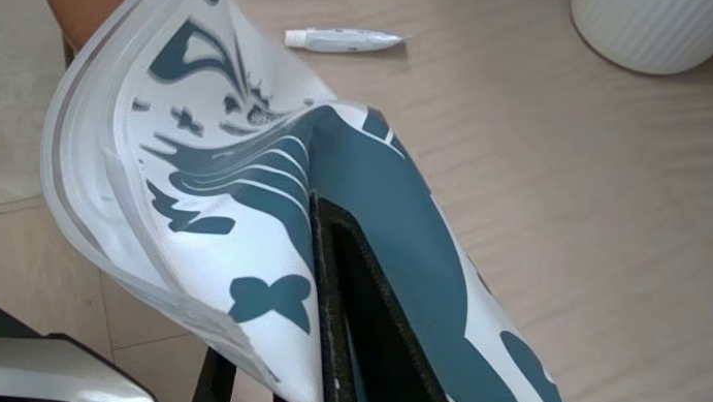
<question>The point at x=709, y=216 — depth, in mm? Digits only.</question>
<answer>386</answer>
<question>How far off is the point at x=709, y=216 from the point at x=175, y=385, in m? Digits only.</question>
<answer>0.855</answer>
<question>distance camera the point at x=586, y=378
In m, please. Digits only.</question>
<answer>0.328</answer>
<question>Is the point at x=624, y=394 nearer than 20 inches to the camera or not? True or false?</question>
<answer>True.</answer>
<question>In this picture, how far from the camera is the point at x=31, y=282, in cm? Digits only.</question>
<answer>108.5</answer>
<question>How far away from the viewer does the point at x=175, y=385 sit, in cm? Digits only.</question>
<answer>103.5</answer>
